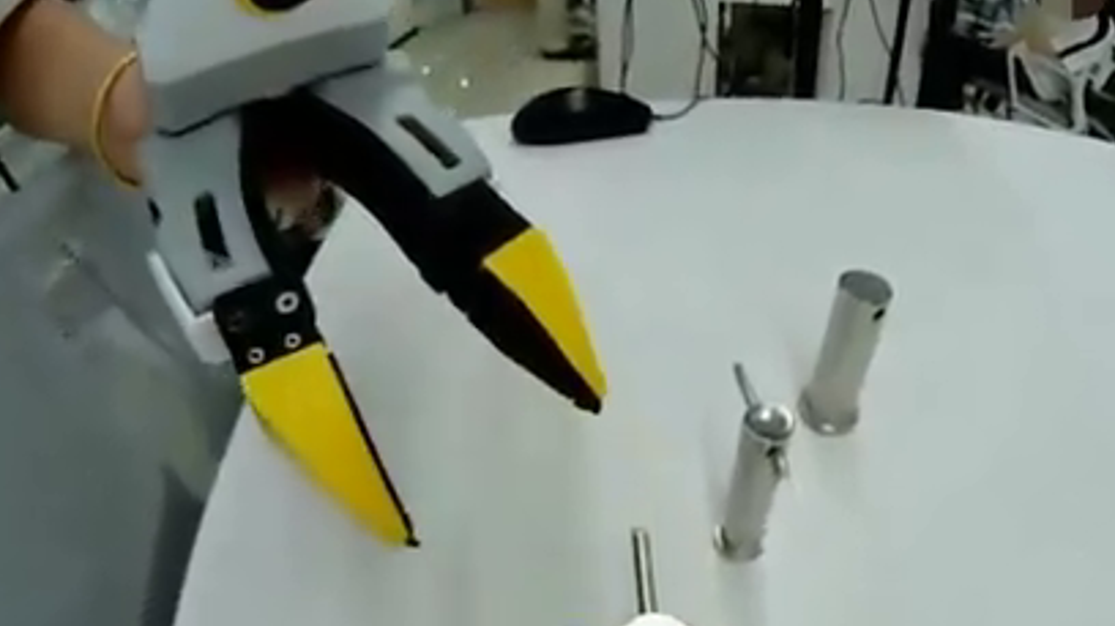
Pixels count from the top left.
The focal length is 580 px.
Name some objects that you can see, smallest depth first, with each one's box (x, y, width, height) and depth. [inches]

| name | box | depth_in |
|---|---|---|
| black computer mouse | [511, 85, 142, 60] | 16.1 |
| office chair | [1006, 44, 90, 90] | 64.4 |

